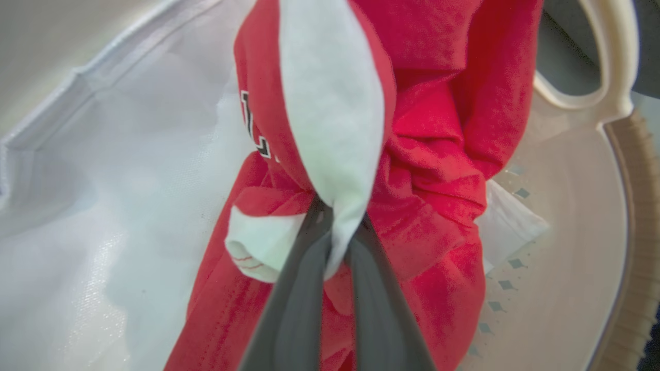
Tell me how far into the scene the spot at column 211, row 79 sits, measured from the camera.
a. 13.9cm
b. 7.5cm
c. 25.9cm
a.
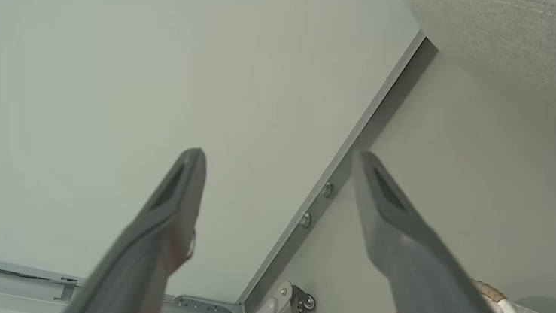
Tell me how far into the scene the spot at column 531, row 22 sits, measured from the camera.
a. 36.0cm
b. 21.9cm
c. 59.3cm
b.
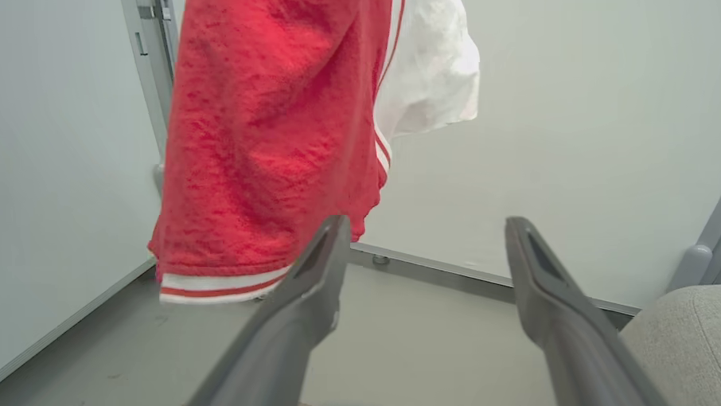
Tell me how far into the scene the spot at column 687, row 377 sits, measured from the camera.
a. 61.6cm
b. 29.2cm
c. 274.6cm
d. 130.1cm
b.
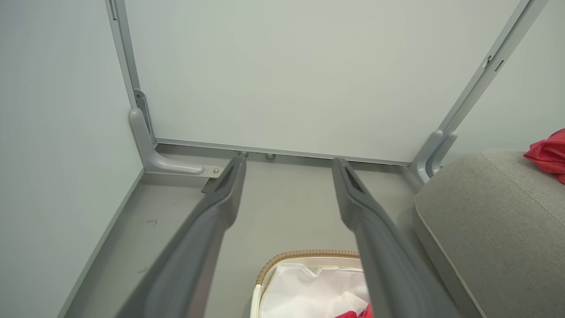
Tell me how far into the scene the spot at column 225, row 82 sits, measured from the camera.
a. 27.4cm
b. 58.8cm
b.
